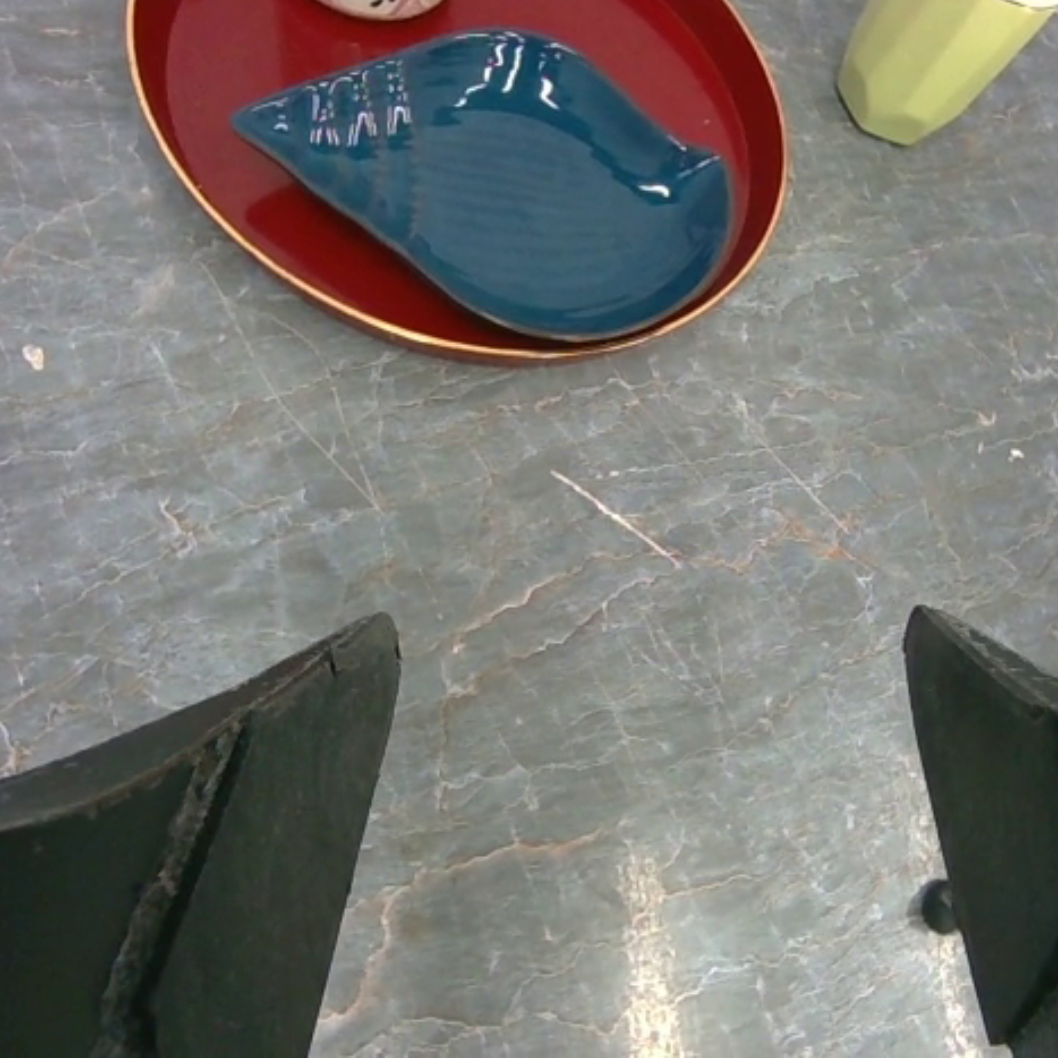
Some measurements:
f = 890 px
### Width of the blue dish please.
172 millimeters

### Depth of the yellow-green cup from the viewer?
444 millimeters

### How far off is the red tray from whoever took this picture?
395 millimeters

